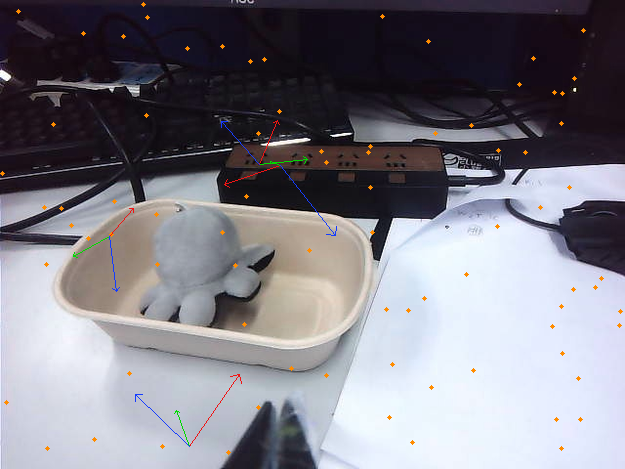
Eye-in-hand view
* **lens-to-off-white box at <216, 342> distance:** 24.1 cm.
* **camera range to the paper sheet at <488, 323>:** 28.6 cm.
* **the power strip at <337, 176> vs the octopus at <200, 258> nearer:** The octopus.
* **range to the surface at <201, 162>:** 43.6 cm.
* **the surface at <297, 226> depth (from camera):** 30.6 cm.
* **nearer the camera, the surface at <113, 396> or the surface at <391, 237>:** The surface at <113, 396>.
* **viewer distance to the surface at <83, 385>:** 25.8 cm.
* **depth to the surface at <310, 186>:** 36.8 cm.
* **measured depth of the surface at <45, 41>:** 54.3 cm.
